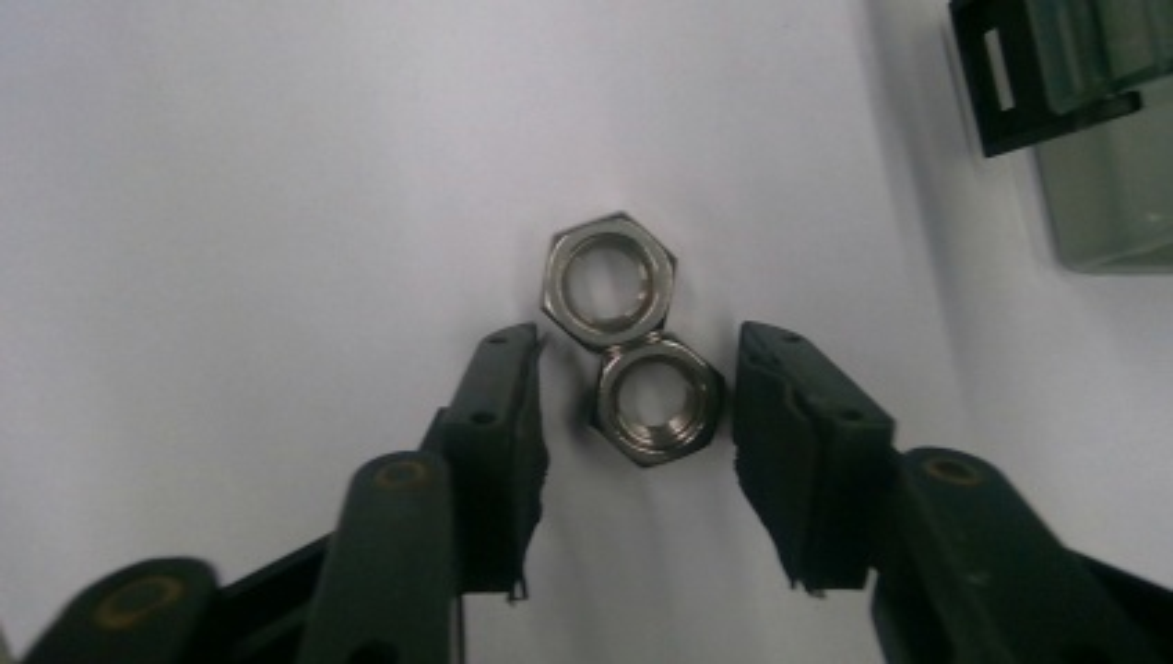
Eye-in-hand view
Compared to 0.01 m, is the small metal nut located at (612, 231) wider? Yes.
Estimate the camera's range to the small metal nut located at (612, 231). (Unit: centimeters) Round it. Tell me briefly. The camera sees the small metal nut located at (612, 231) at a depth of 10 cm.
